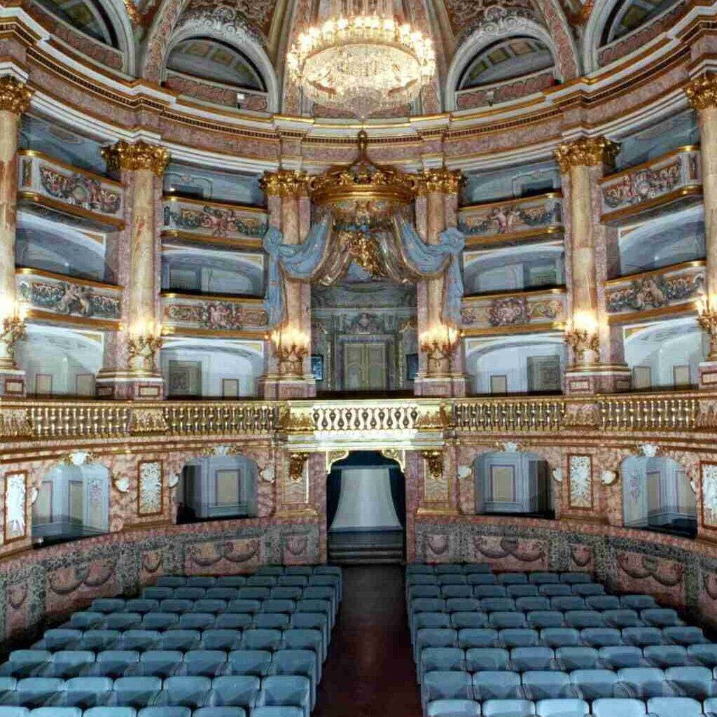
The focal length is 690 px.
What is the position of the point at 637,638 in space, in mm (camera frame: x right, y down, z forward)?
(4098, 4109, 10203)

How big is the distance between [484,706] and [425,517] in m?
9.72

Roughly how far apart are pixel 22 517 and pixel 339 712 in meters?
7.00

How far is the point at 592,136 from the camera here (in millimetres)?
16750

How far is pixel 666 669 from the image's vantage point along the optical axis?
29.1 ft

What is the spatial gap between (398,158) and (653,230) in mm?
6870

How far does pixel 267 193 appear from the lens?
1875 centimetres

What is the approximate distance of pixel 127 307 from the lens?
16562 mm

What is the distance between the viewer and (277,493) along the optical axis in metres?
17.7

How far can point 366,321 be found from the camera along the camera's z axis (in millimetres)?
21078

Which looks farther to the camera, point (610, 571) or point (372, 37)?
point (610, 571)

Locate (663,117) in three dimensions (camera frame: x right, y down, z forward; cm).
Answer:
(689, -543, 1570)

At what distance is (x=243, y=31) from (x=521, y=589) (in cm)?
1555

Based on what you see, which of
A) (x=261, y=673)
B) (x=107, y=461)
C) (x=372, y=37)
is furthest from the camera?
(x=107, y=461)

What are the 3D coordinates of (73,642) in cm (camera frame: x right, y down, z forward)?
(-430, 429, 1050)

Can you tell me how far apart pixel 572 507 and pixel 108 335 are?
11.7 metres

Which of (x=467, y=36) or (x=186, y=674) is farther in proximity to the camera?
(x=467, y=36)

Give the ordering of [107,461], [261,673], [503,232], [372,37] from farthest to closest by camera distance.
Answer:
[503,232] > [107,461] > [372,37] > [261,673]

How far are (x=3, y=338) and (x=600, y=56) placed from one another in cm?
1499

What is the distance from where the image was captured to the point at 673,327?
52.0 ft

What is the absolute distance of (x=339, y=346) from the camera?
2100 centimetres

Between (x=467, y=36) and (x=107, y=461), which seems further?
(x=467, y=36)

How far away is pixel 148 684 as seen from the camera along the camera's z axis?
8.63m
